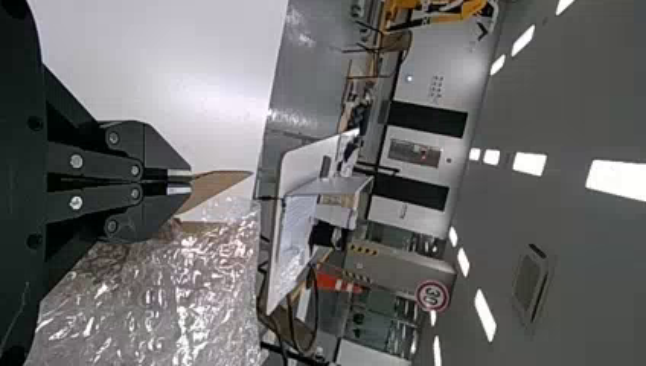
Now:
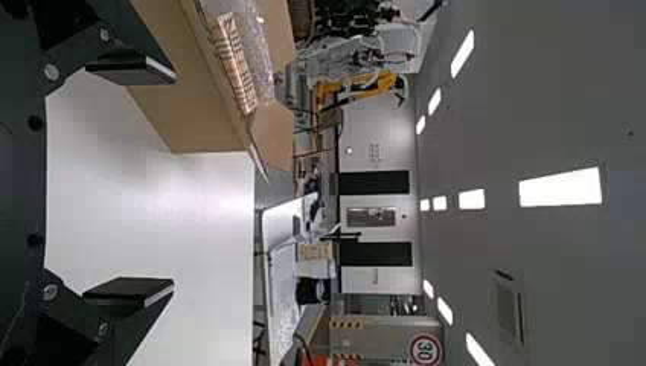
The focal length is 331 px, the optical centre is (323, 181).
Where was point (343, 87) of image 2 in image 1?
[420, 5]
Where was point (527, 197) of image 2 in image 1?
[597, 179]
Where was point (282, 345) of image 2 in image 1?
[285, 286]
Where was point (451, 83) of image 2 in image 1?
[552, 21]
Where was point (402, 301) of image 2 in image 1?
[424, 239]
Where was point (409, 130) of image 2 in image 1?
[482, 69]
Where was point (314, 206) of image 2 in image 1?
[351, 145]
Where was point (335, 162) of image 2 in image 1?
[391, 89]
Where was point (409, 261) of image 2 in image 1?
[441, 206]
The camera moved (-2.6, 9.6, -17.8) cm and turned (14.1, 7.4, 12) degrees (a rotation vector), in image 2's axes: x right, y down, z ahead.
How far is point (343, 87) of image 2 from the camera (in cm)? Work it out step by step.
Same point in image 1: (420, 5)
Lens distortion: small
Without the rotation = (420, 5) rotated by (-14.1, -7.4, -12) degrees = (342, 91)
Parallax in y = 91 - 87 = 4 px, too small to triangulate
Depth by eye ~ 647.6 cm
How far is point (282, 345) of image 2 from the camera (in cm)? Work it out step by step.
Same point in image 1: (285, 286)
Lens distortion: small
Without the rotation = (285, 286) rotated by (-14.1, -7.4, -12) degrees = (269, 400)
Parallax in y = 400 - 345 = 55 px
Pixels from centre = 400 - 181 = 219 px
Depth = (focal length * move down - pixels from centre * move ahead) / parallax = (331 * 9.6 - 219 * (-17.8)) / 55 = (3177.6 - (-3898.2)) / 55 = 7075.8 / 55 = 128.7 cm
